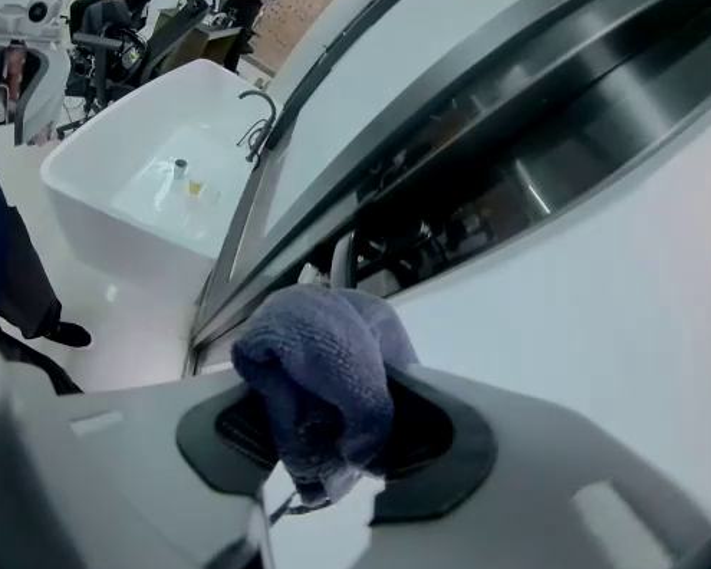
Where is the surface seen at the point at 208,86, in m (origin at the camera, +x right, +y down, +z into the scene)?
(-1.024, -1.370, 0.947)

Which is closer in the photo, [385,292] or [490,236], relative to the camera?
[490,236]

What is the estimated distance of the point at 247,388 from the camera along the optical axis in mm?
75

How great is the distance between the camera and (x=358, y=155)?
210mm

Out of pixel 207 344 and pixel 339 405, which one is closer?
pixel 339 405

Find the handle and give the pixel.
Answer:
(341, 257)

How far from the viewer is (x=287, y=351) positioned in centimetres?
7.3

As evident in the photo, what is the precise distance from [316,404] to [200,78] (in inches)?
77.62

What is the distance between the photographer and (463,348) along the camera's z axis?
15.3 centimetres

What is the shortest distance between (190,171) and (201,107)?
595mm

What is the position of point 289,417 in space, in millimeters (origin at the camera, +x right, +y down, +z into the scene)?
(-26, 55, 81)

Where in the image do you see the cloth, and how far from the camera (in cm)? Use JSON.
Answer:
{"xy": [316, 361], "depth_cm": 7.6}

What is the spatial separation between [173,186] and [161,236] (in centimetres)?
66.7

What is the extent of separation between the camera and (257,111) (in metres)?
1.155

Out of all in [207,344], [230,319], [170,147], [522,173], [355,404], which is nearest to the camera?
[355,404]

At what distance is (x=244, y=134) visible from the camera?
46.84 inches

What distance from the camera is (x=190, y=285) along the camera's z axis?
0.691 m

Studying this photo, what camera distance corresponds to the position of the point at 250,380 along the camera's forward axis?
76mm

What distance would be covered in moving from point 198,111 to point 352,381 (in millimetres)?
1887
